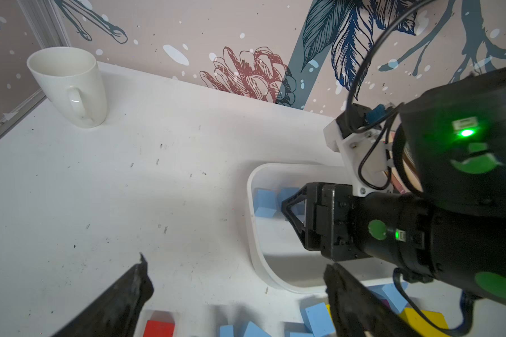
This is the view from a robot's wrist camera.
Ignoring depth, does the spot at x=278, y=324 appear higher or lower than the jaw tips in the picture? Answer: lower
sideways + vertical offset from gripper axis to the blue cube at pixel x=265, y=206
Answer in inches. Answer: 1.8 inches right / 3.8 inches down
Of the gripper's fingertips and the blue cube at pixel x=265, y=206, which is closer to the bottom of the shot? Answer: the gripper's fingertips
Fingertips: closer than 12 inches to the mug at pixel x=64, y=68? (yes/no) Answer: no
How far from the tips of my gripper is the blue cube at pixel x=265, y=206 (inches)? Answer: 7.9 inches
